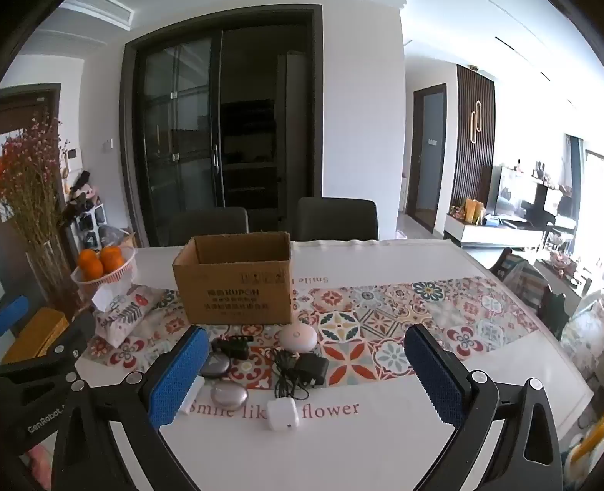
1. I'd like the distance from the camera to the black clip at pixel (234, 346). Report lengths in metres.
~0.389 m
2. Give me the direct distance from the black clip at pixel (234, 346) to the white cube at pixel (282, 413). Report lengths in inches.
~6.3 in
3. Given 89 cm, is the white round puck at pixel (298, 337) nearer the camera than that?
Yes
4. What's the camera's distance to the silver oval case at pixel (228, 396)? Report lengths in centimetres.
~29.1 cm
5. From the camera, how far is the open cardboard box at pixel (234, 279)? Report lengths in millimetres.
~423 mm
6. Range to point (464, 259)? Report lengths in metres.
~0.739 m
